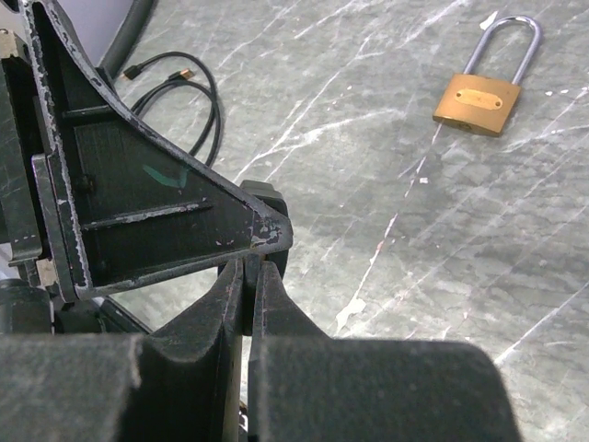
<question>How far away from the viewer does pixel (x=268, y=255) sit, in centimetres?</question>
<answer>17.2</answer>
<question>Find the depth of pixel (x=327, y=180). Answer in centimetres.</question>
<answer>39.6</answer>
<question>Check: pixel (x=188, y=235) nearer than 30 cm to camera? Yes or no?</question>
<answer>Yes</answer>
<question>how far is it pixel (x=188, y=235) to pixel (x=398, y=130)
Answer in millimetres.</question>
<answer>287</answer>
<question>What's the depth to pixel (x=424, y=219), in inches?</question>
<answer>13.9</answer>
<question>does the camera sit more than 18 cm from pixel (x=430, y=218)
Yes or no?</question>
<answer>Yes</answer>
